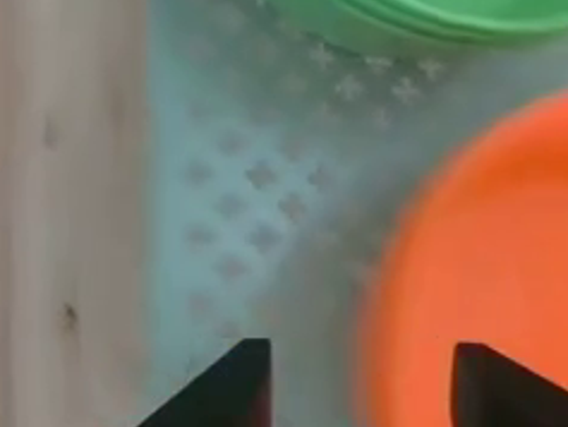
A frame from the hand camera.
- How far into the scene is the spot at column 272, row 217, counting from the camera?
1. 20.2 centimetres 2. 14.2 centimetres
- 1. 20.2 centimetres
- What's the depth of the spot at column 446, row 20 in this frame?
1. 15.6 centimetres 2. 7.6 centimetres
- 1. 15.6 centimetres
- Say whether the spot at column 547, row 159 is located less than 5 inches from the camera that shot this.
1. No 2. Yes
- 1. No
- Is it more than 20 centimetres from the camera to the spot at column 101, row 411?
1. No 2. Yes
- 2. Yes
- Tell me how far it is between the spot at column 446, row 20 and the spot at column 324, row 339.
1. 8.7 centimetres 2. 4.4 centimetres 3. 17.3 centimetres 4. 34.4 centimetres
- 1. 8.7 centimetres
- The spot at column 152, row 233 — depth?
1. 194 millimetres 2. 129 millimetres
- 1. 194 millimetres
